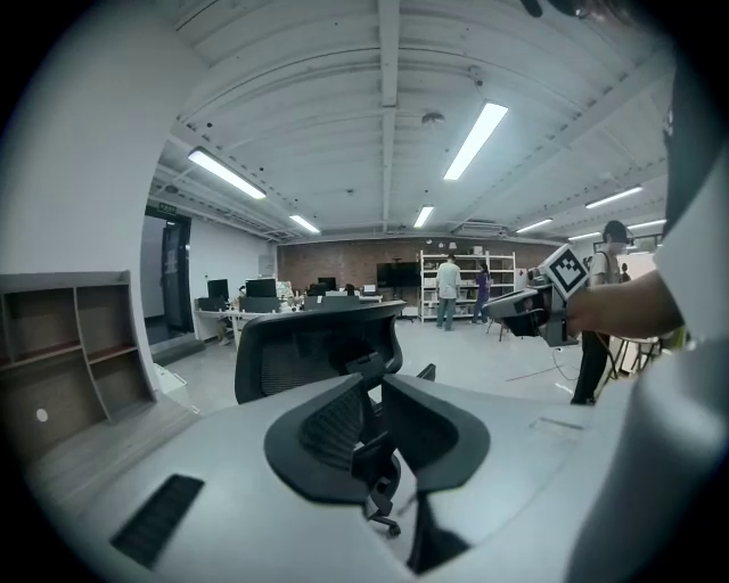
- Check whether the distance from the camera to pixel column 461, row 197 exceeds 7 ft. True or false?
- true
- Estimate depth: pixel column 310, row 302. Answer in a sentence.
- It's 8.0 ft away.
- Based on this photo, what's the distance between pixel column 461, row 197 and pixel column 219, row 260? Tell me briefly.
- ~18.8 ft
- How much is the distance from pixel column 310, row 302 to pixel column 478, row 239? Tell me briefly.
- roughly 16.6 ft
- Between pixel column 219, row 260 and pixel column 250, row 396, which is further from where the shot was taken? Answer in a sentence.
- Pixel column 219, row 260 is deeper.
